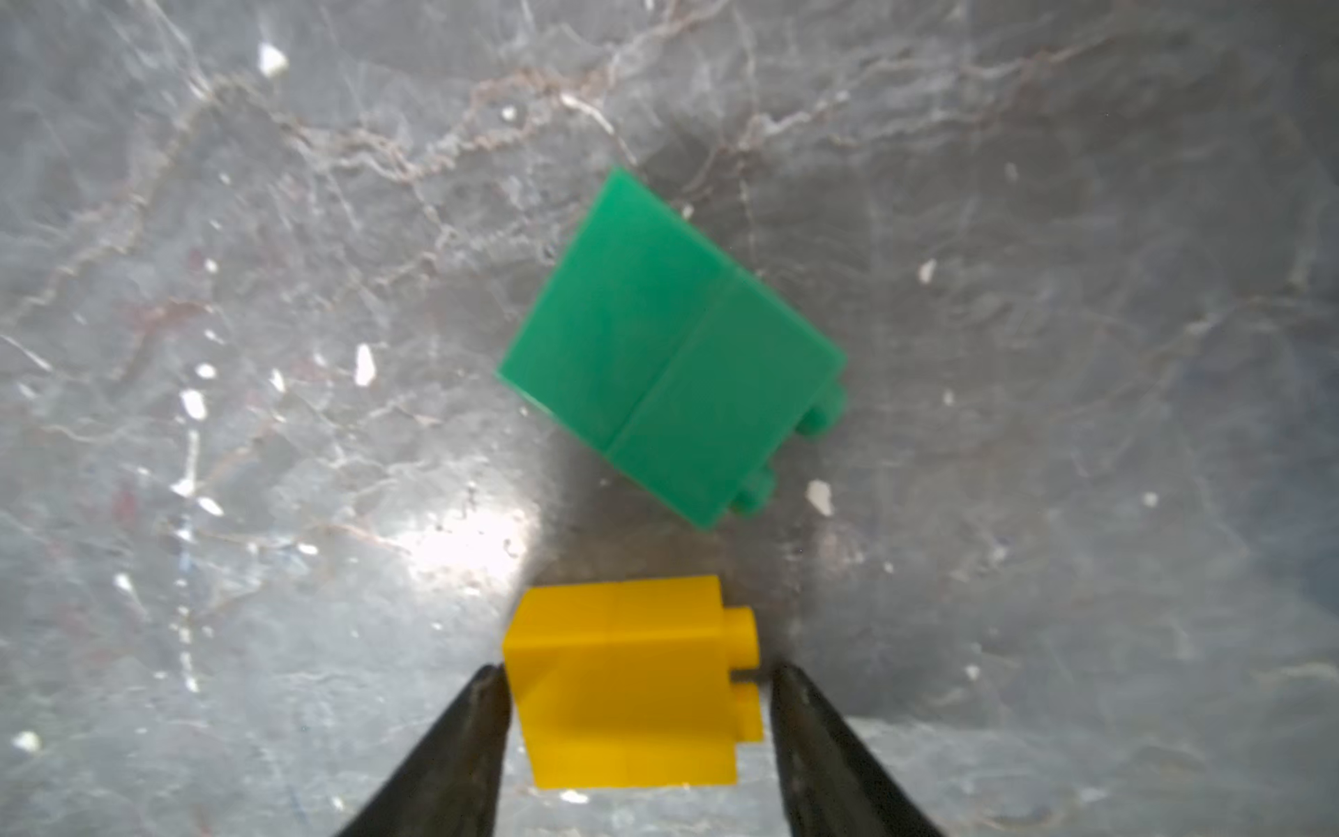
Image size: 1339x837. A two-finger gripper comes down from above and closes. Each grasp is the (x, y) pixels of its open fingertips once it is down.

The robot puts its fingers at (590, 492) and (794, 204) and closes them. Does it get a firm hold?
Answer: Yes

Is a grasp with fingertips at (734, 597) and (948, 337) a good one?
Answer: No

